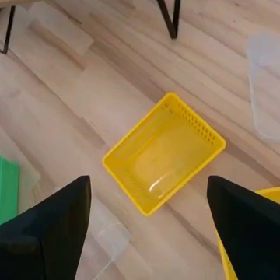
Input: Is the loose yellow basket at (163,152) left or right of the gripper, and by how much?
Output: Looks like 0.048m to the right.
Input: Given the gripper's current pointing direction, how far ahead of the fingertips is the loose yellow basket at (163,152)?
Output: Around 0.290m forward.
